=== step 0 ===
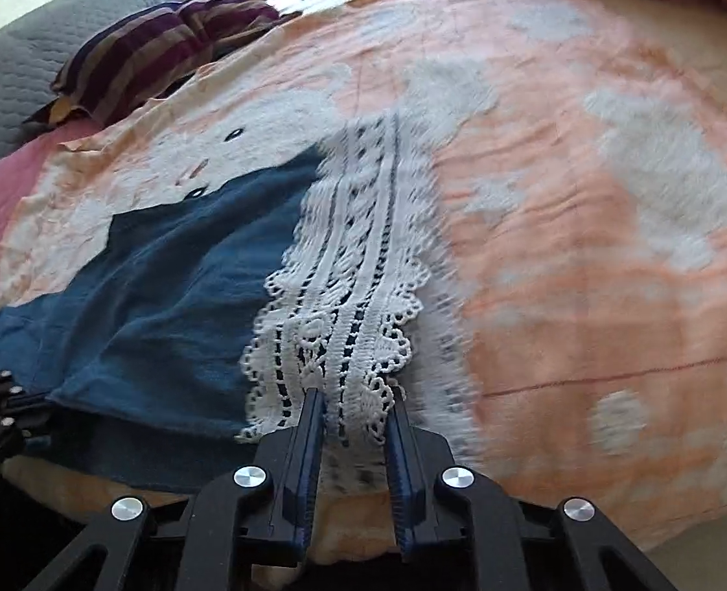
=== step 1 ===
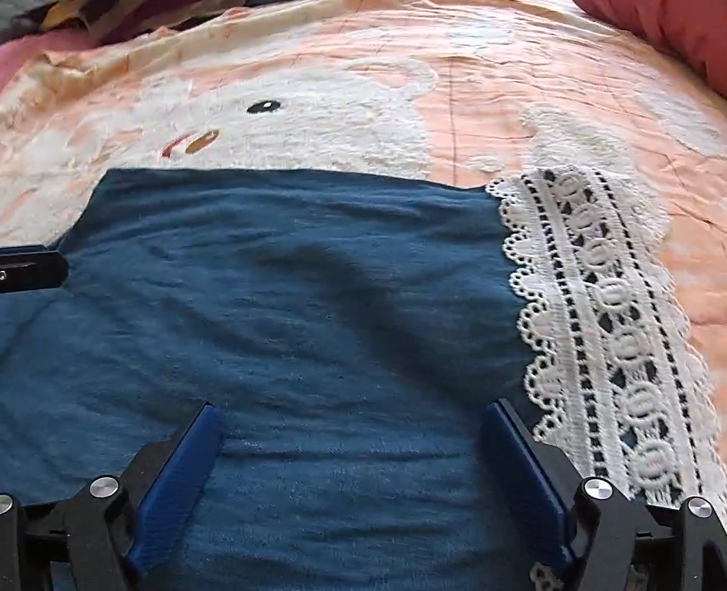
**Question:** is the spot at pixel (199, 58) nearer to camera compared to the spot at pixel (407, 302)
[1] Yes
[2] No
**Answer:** [2]

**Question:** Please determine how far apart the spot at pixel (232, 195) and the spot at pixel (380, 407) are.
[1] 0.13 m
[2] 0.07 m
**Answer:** [1]

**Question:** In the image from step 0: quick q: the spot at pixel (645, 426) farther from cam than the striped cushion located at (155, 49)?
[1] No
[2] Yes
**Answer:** [1]

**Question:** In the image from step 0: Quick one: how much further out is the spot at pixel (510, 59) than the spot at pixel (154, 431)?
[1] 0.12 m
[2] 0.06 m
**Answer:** [1]

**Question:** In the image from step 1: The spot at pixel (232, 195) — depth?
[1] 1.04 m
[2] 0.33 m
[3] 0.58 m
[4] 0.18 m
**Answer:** [4]

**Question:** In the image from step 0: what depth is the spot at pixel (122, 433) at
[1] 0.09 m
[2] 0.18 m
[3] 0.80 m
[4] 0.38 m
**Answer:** [2]

